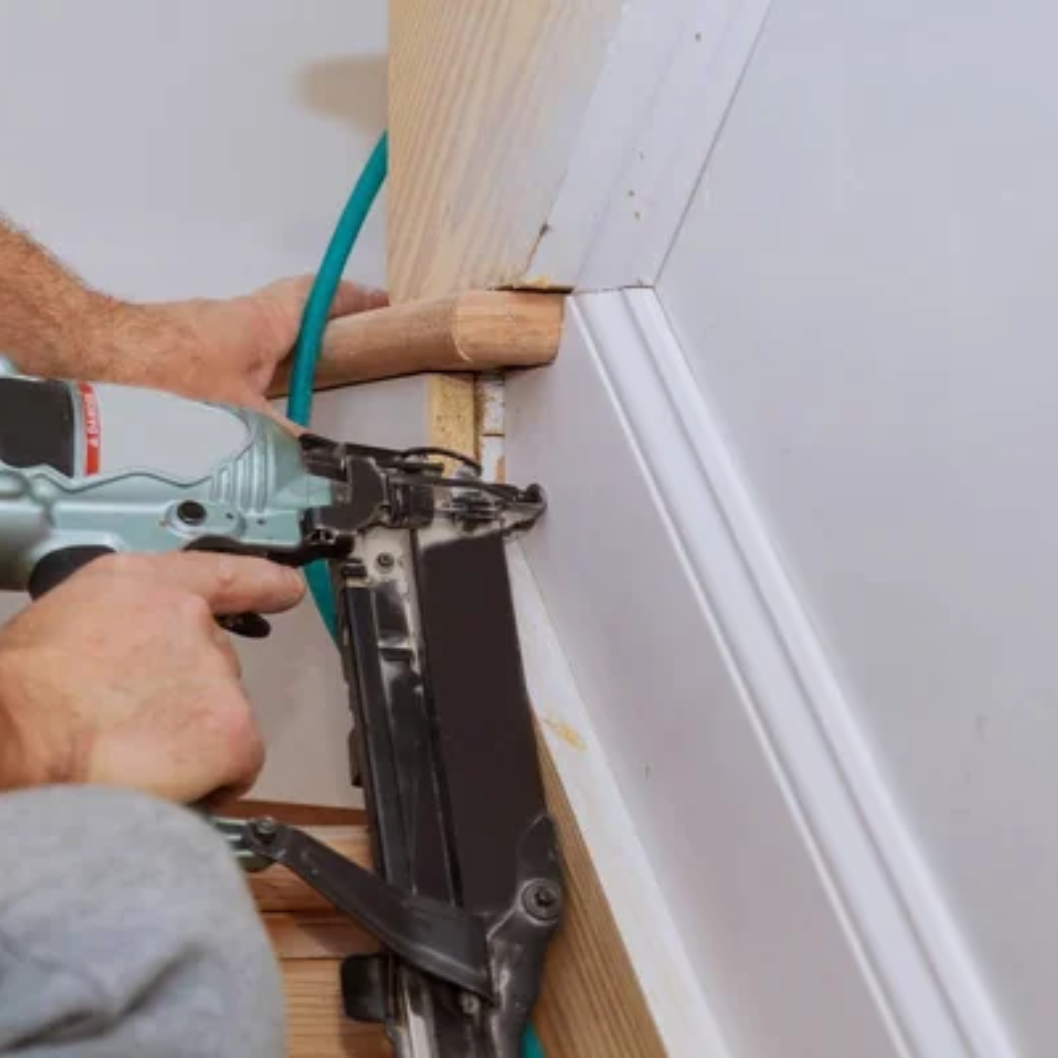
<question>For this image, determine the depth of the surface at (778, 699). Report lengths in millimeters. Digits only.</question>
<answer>650</answer>
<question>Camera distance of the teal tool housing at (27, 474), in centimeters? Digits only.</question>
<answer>69.8</answer>
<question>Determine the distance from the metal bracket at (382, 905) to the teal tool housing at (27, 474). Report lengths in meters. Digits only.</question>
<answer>0.199</answer>
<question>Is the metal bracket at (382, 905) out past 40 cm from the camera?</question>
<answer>Yes</answer>
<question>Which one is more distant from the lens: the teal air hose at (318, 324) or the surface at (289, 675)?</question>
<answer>surface at (289, 675)</answer>
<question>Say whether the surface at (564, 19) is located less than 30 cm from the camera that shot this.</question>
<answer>No</answer>
